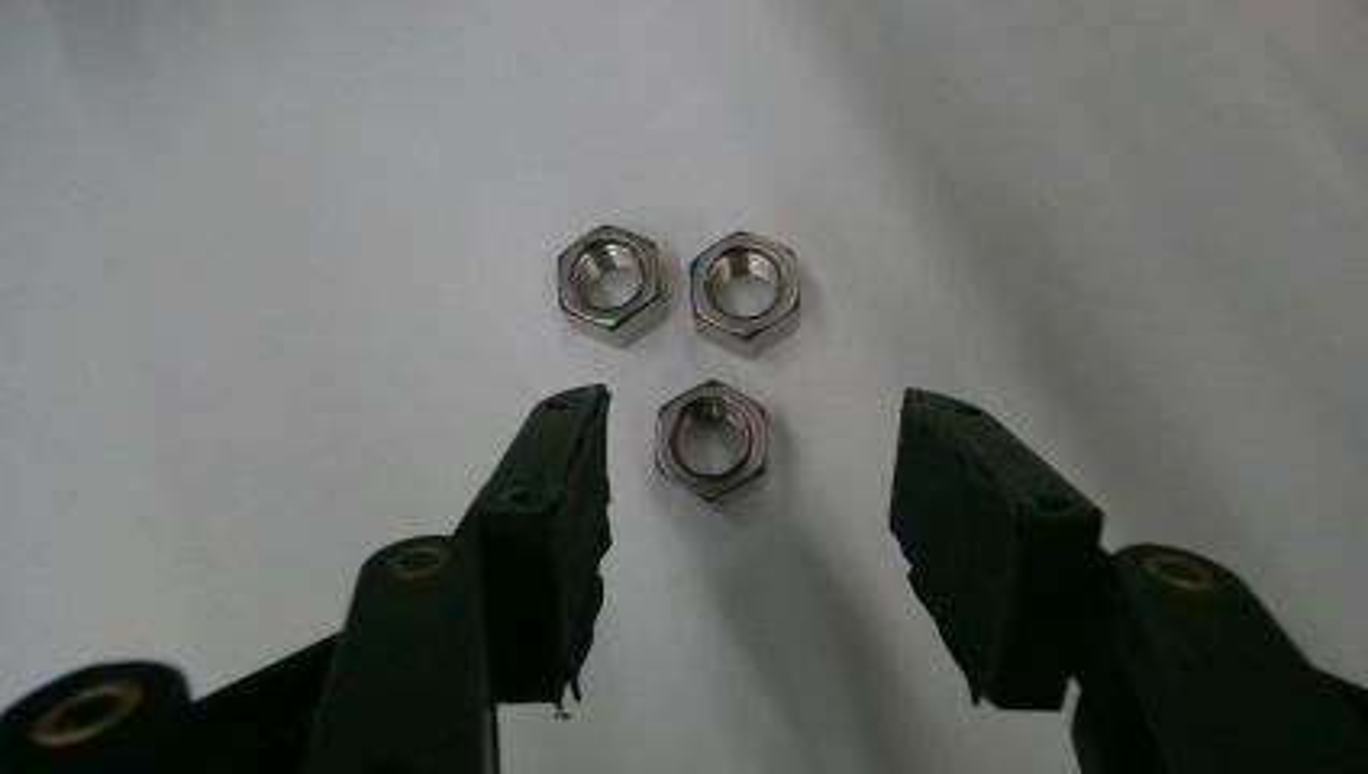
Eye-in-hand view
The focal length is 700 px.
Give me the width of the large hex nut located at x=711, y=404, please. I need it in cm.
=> 2.1 cm
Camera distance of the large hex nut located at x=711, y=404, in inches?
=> 5.4 in
